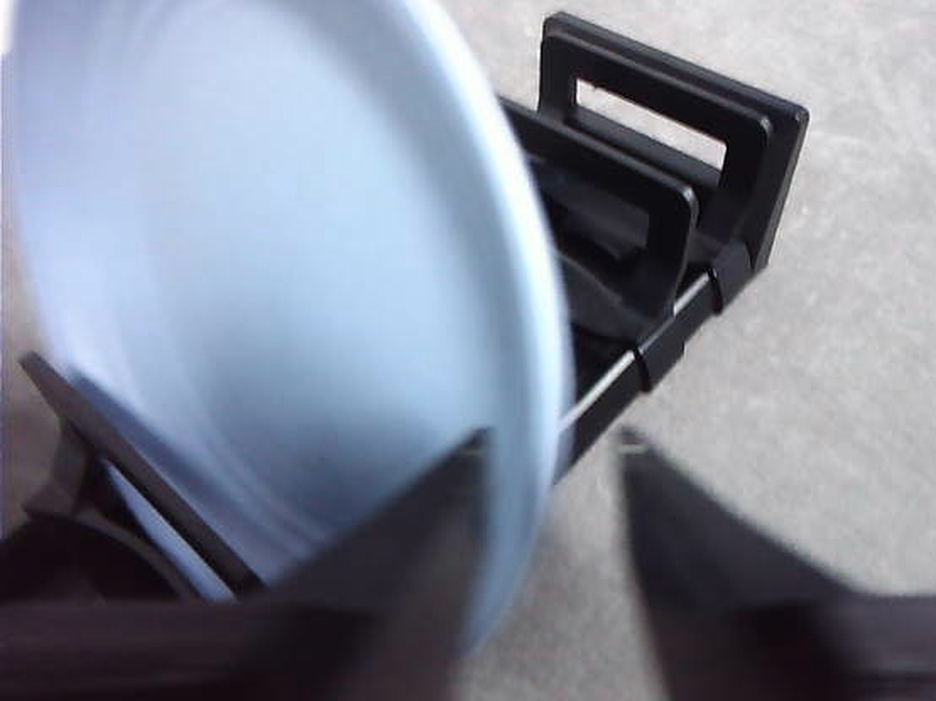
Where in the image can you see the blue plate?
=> (271, 245)
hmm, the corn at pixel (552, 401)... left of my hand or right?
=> Not in this picture.
